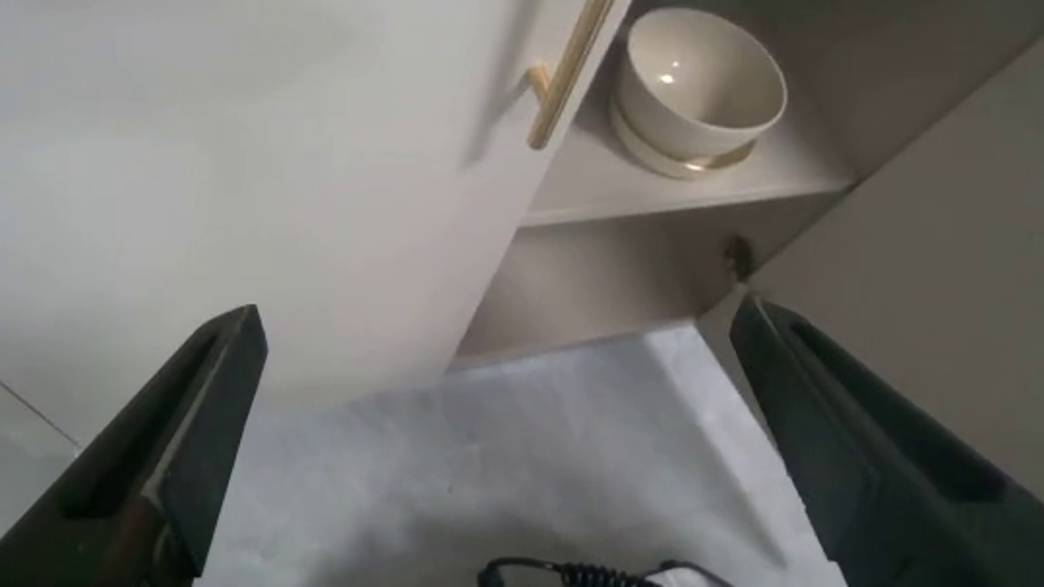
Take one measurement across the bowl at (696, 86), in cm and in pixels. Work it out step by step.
Actual size ≈ 15.1 cm
Edges: (621, 66), (784, 110)
Size in pixels = √((784 − 621)² + (110 − 66)²) = 169 px
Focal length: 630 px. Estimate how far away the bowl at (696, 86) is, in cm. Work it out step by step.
Distance from the camera = focal length × actual size / size in pixels = 630 × 15.1 / 169 = 56.3 cm
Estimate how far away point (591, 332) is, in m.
0.83
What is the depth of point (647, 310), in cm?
85.8
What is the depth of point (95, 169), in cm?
31.0
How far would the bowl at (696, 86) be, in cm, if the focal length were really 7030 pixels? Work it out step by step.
Distance from the camera = focal length × actual size / size in pixels = 7030 × 15.1 / 169 = 628.1 cm
